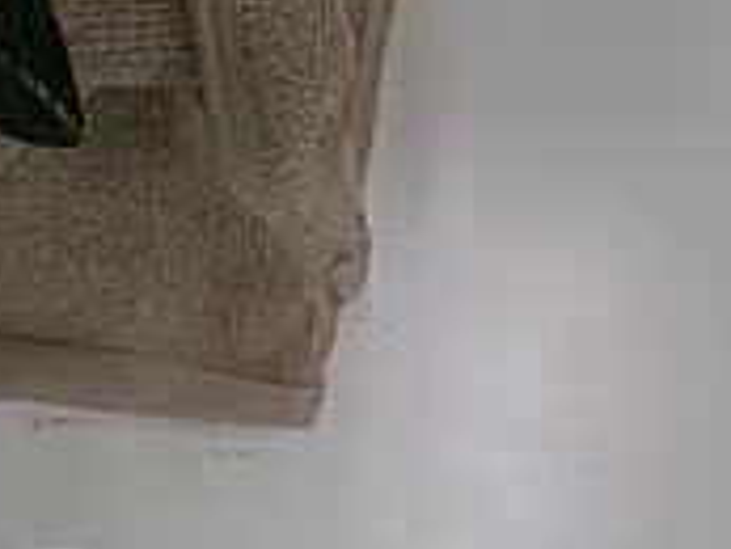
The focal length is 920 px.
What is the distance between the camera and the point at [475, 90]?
roughly 26.9 cm
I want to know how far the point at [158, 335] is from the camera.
roughly 24.8 cm
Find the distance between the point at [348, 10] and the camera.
roughly 24.4 cm
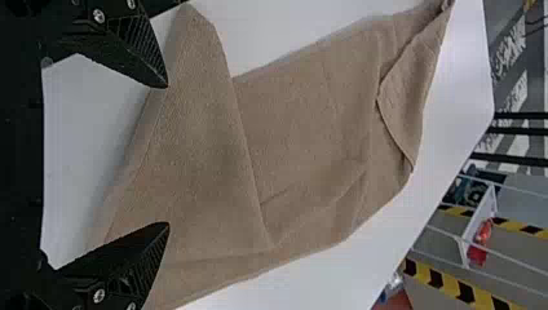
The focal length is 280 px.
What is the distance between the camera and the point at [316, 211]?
roughly 39.8 cm
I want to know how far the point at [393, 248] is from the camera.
roughly 57.2 cm
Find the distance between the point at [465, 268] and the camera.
roughly 184.3 cm
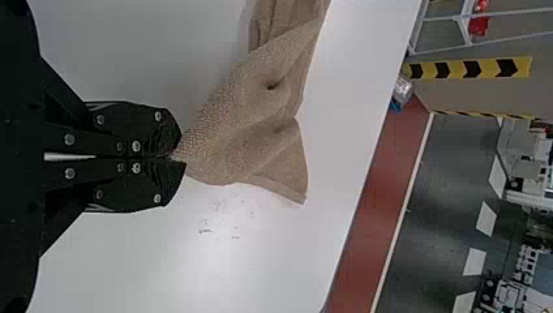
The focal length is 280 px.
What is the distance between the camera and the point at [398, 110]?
roughly 217.7 cm
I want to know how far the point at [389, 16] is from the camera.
roughly 52.2 cm
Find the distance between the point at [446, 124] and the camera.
roughly 329.4 cm
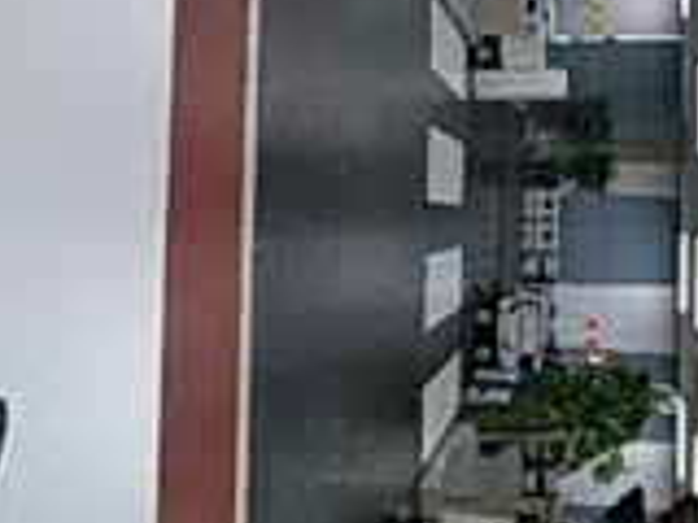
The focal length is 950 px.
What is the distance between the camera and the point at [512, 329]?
roughly 948.5 cm
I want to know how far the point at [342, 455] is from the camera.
roughly 457.4 cm
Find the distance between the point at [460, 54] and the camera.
roughly 809.2 cm
